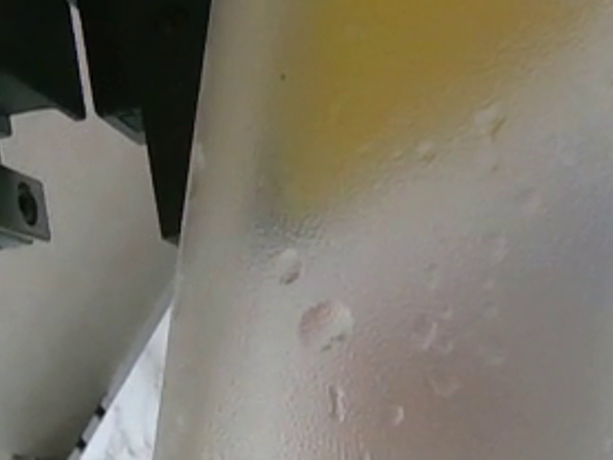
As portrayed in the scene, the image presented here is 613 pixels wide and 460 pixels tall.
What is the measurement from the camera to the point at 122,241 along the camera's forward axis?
0.691 meters

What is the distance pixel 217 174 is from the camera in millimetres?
69

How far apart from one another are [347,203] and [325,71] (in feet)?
0.033

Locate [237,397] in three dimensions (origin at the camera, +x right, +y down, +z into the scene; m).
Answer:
(-0.005, 0.013, 0.066)

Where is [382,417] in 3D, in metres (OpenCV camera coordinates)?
(0.006, 0.014, 0.062)

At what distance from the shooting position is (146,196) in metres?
0.690

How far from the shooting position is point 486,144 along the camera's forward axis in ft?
0.206

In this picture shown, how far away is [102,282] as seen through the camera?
69.4cm

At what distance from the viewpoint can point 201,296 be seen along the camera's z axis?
0.227 ft

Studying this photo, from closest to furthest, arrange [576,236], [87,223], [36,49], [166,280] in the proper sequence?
1. [576,236]
2. [36,49]
3. [87,223]
4. [166,280]

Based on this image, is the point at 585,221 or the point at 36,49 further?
the point at 36,49

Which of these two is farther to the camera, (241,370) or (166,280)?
(166,280)

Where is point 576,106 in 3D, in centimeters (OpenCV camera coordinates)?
(2.0, -0.9, 6.2)

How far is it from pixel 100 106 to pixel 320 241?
0.272 feet

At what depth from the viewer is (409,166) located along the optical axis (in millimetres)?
64

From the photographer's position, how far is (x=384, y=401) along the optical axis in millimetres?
63

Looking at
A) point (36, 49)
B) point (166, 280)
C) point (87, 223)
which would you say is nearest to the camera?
point (36, 49)

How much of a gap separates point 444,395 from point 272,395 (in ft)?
0.042

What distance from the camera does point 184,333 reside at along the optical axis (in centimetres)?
7.0

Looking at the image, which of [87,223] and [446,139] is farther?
[87,223]

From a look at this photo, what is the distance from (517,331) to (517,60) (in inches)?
0.78
